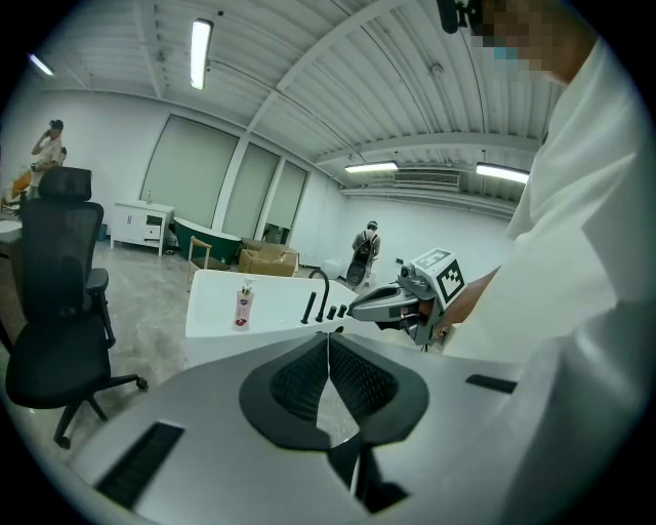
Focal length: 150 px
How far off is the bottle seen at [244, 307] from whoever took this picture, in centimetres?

60.8 cm

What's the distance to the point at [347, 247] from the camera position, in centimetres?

477.1 cm

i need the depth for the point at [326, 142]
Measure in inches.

114.1 in

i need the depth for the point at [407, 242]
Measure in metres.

3.540 m

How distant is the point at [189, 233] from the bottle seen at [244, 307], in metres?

2.621 m

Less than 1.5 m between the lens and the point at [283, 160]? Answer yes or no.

no

